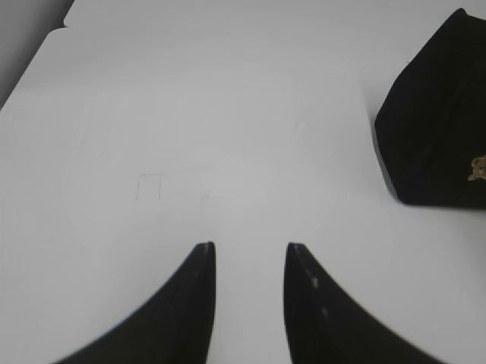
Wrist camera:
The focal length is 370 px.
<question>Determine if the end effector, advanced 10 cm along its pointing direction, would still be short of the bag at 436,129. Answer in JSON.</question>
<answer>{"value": true}</answer>
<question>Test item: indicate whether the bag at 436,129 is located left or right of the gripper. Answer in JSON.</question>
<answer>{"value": "right"}</answer>
